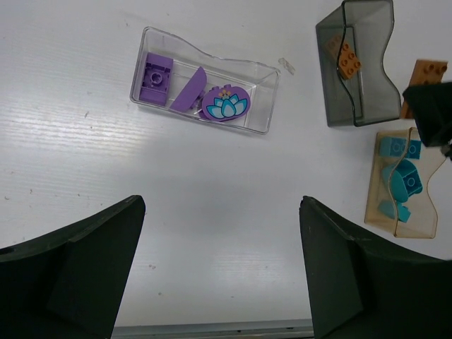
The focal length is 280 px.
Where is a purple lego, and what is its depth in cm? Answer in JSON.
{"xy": [159, 66], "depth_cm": 33.0}
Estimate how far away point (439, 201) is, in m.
0.499
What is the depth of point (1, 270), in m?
0.061
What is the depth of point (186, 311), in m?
0.388
